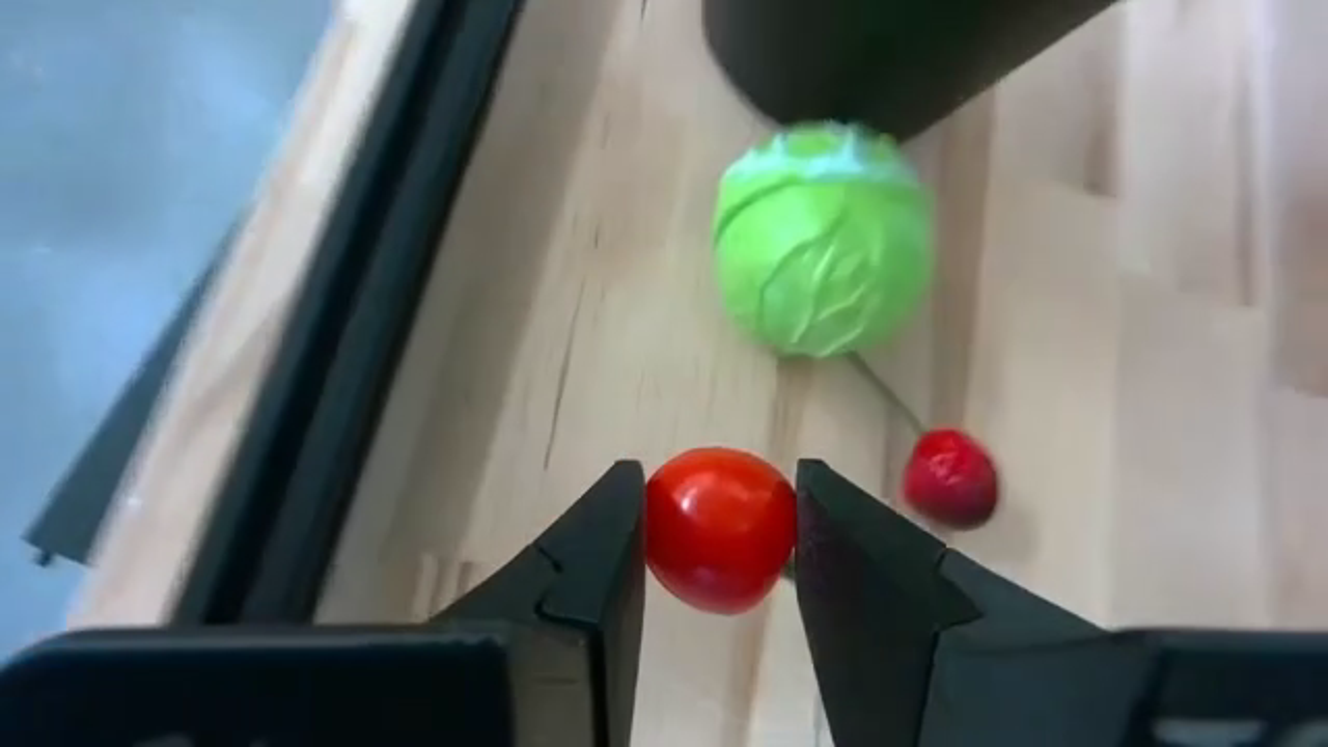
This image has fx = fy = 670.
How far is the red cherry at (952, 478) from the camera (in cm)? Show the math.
Real size ~ 2.1 cm
Edge pixels: (911, 458), (997, 501)
Apparent size = sqrt((997 - 911)**2 + (501 - 458)**2) = 96 px
Distance from the camera = focal length * real size / apparent size = 670 * 2.1 / 96 = 14.7 cm
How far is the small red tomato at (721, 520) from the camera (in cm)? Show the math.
Real size ~ 2.4 cm
Edge pixels: (721, 449), (721, 613)
Apparent size = 613 - 449 = 164 px
Distance from the camera = focal length * real size / apparent size = 670 * 2.4 / 164 = 9.8 cm
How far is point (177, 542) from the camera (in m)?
0.130
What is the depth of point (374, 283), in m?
0.138
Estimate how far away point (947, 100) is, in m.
0.157
